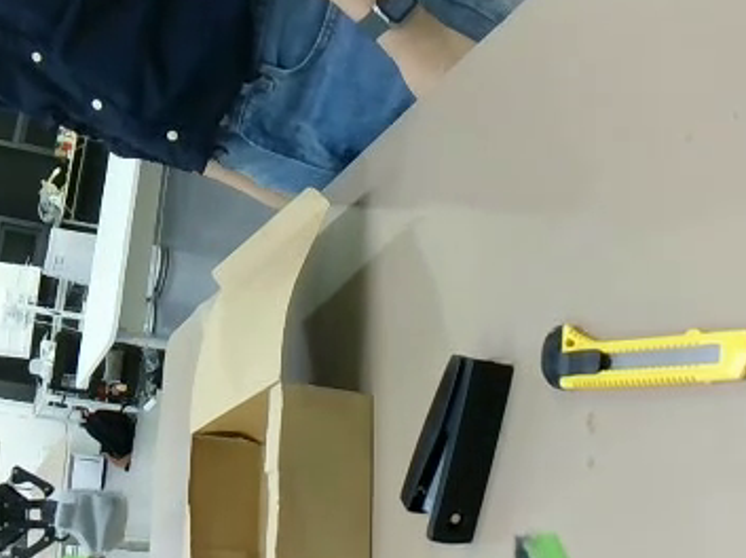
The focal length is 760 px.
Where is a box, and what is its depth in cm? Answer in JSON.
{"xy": [282, 449], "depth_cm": 59.1}
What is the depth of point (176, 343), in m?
1.29
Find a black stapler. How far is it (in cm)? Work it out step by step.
Pixel: (455, 449)
Endpoints: (431, 540), (477, 360)
Size in pixels = √((477 − 431)² + (540 − 360)²) = 186 px
Physical size ≈ 11.9 cm
Depth = focal length × physical size / size in pixels = 760 × 11.9 / 186 = 48.6 cm
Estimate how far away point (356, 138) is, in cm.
86.3
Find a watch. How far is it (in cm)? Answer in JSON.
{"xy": [398, 1], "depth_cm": 68.6}
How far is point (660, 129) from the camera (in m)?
0.37
